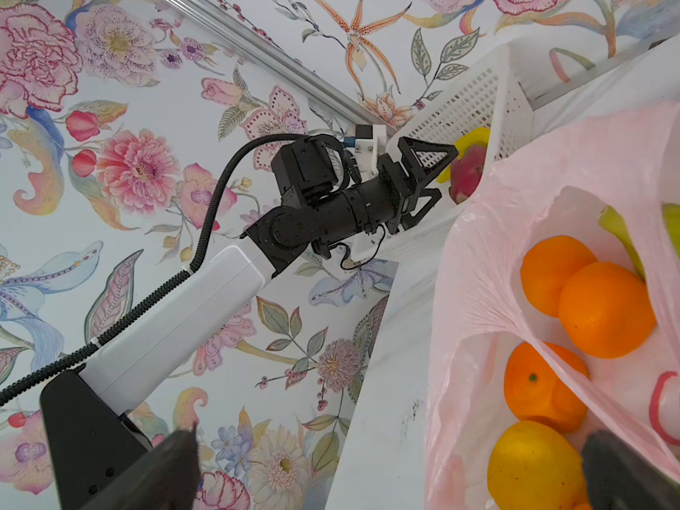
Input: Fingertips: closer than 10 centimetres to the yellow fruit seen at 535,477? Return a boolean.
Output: false
